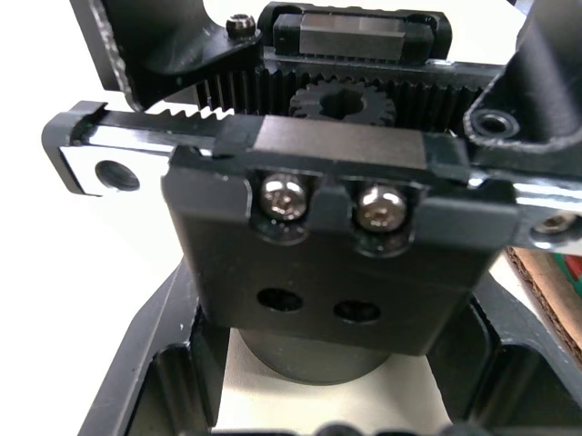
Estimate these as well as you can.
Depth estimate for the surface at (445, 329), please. Approximately 50 mm
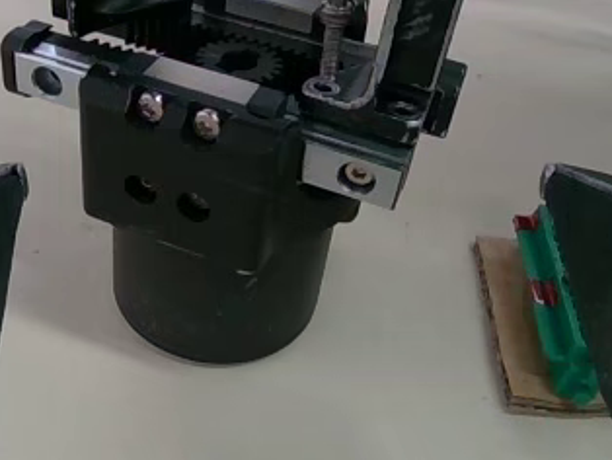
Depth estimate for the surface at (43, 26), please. Approximately 131 mm
